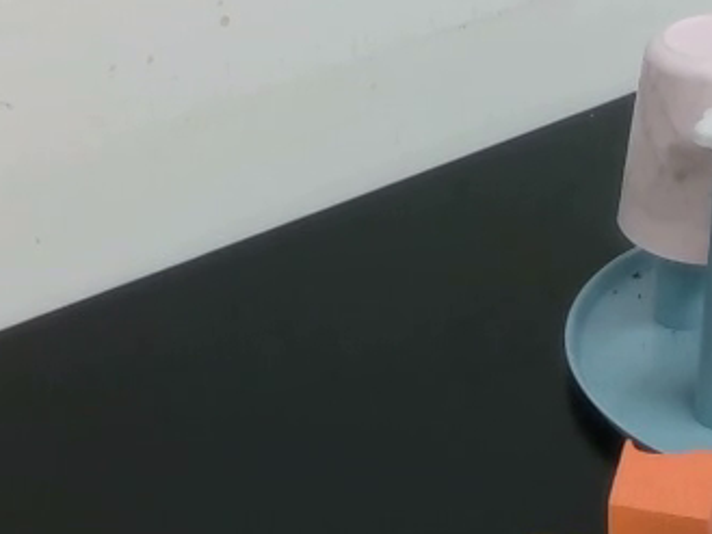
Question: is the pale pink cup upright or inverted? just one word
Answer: inverted

Question: distance from camera to pixel [187, 135]?
Answer: About 632 mm from the camera.

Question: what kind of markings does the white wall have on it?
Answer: it has a few small dark specks and spots scattered on it.

Question: How far is the cup near [671, 139] from where the picture was taken?
Answer: Estimated at 493 mm.

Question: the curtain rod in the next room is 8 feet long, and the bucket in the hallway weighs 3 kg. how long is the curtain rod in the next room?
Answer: 8 feet long

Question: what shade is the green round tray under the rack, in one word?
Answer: blue

